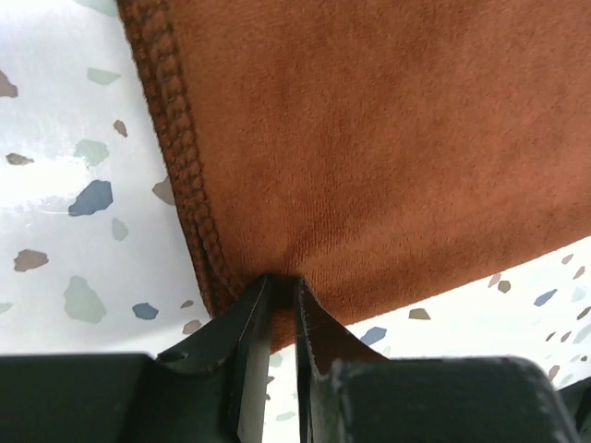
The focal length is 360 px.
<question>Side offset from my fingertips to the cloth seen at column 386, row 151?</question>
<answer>Right 4.0 centimeters</answer>
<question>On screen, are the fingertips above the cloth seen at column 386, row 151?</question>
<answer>No</answer>
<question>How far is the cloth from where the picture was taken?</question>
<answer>13.4 centimeters</answer>
